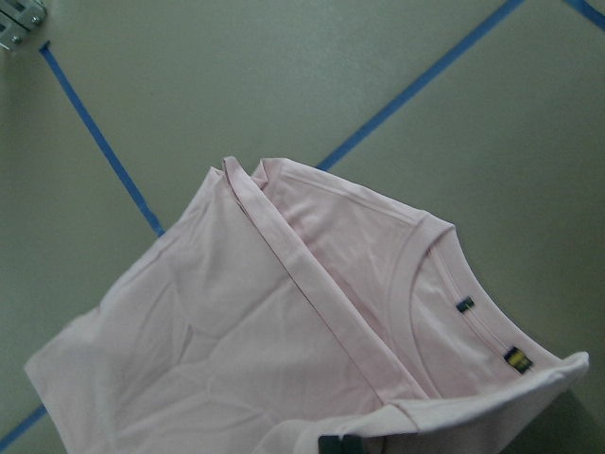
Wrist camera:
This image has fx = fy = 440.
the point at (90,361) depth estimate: 40.6 cm
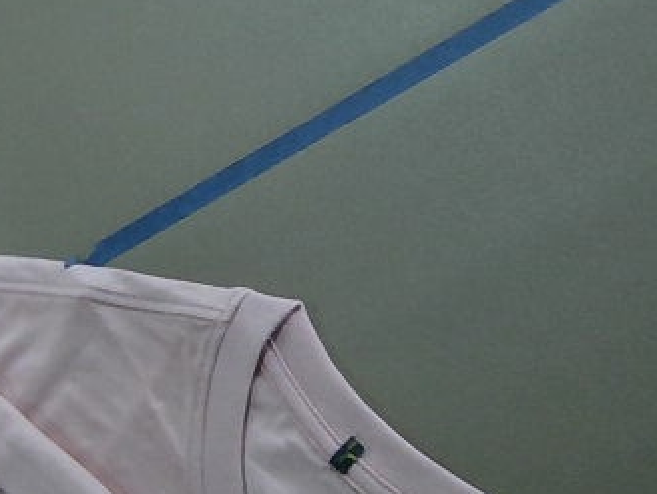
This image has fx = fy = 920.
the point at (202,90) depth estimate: 38.2 cm
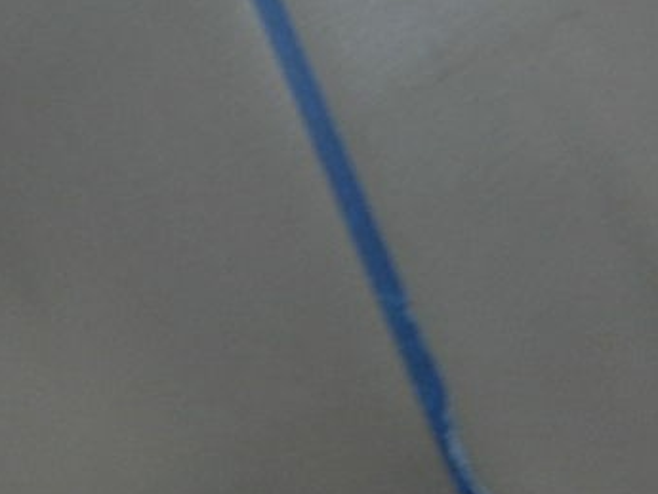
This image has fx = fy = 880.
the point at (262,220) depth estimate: 32.0 cm
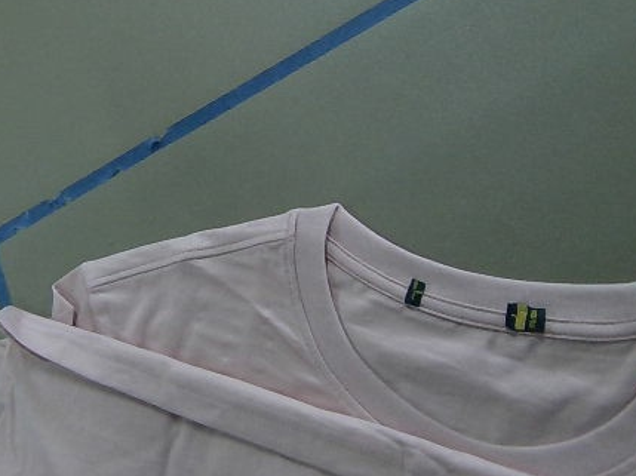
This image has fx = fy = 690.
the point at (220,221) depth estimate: 37.3 cm
